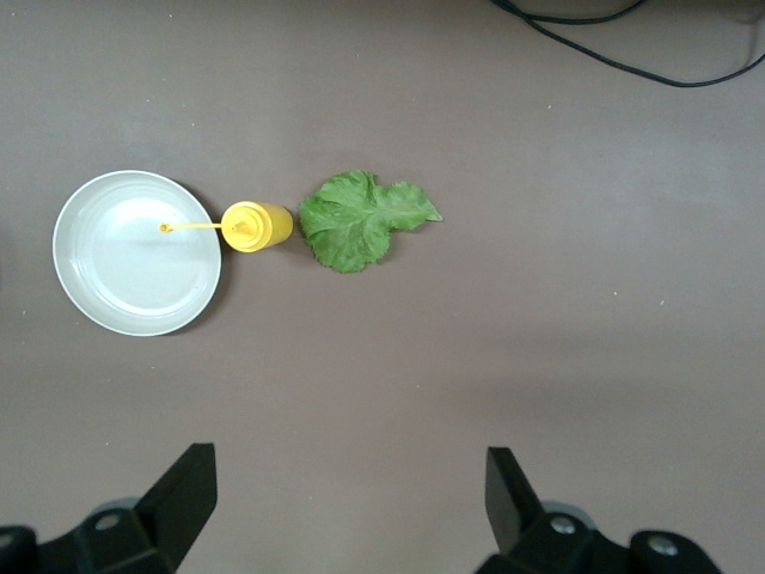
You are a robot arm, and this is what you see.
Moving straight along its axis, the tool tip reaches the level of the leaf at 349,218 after 40.9 centimeters.
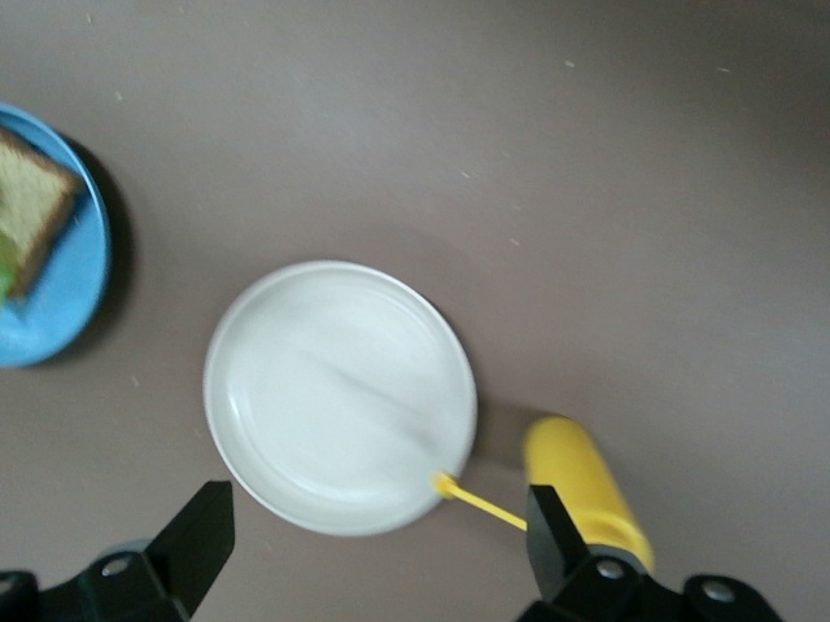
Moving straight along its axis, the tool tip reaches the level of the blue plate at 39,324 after 23.9 centimeters.
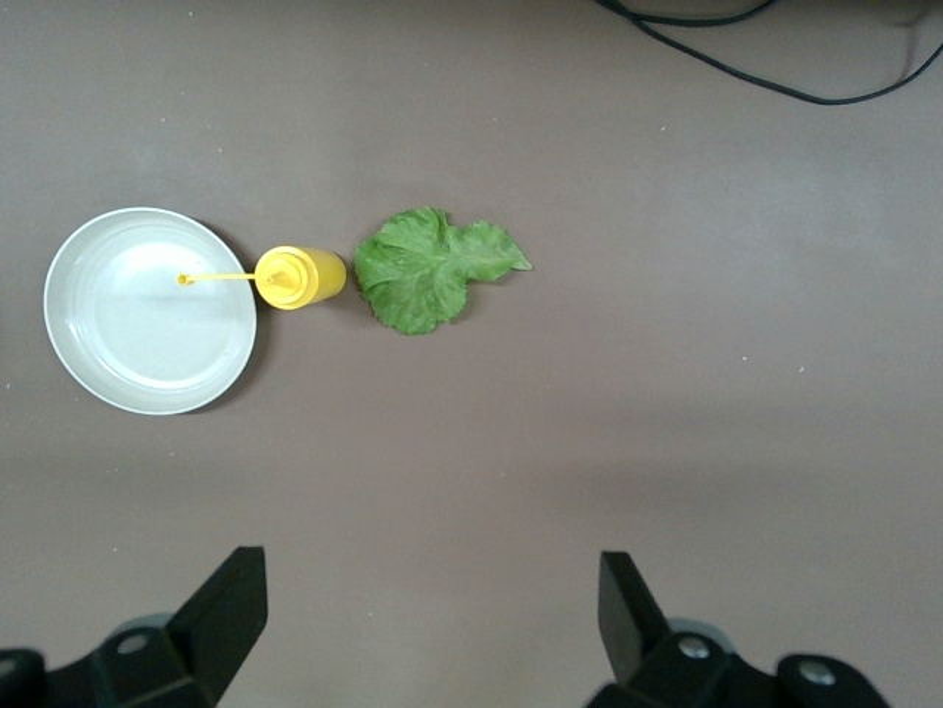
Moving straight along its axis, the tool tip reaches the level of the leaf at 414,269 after 40.4 centimeters.
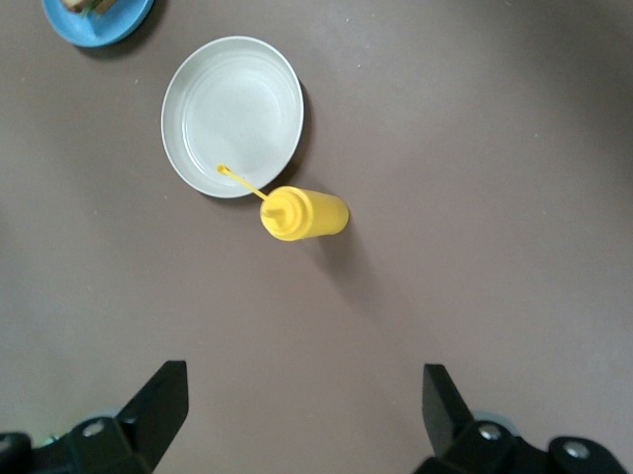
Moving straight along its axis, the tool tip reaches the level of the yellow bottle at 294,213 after 18.1 centimeters.
